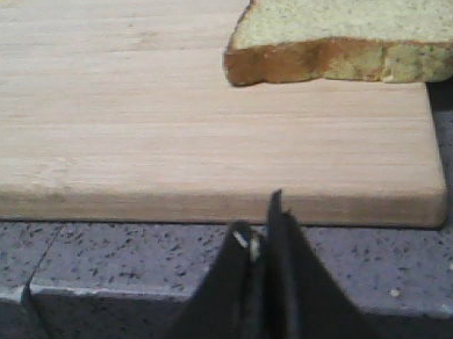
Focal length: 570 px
the plain bread at (386, 16) left-right offset from the jaws (centimeters; positive means left): -6
forward distance from fingertips along the approach axis to the plain bread at (386, 16) (centimeters): 16
depth of the wooden cutting board at (117, 108) (centimeters): 25
the wooden cutting board at (117, 108) left/right of gripper: left
